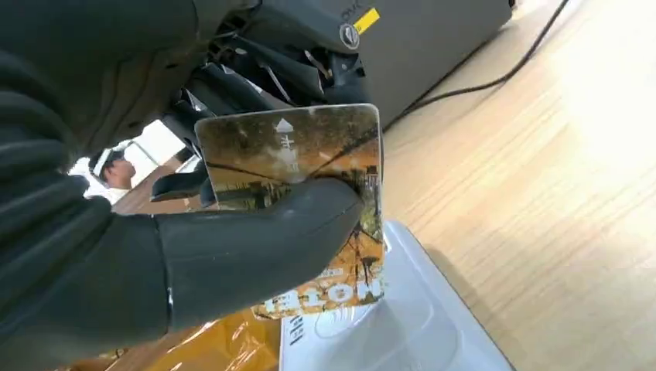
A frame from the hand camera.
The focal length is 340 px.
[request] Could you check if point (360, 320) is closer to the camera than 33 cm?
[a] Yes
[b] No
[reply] [a]
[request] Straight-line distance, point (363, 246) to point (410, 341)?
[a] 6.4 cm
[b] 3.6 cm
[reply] [b]
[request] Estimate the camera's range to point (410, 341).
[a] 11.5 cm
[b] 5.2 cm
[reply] [a]
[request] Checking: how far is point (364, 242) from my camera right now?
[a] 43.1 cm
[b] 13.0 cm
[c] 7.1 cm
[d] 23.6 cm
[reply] [b]
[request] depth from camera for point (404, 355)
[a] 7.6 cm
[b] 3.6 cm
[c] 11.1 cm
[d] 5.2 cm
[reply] [c]
